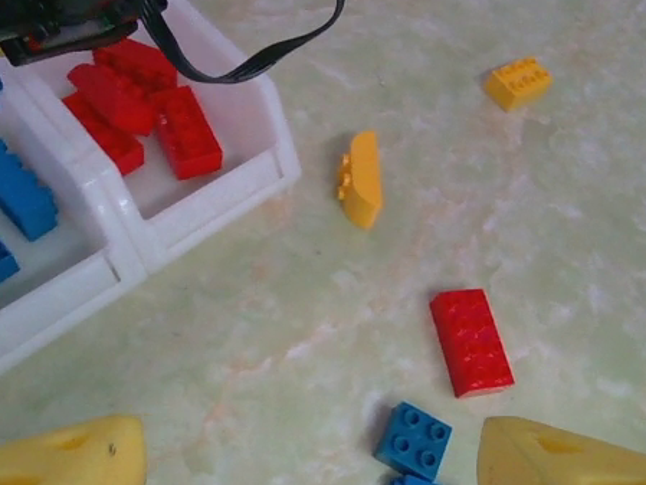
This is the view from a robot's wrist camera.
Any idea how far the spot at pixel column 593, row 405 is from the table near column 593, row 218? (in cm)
15.1
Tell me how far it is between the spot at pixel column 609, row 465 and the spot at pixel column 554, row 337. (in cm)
33.8
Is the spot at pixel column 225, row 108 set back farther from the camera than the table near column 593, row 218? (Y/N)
N.
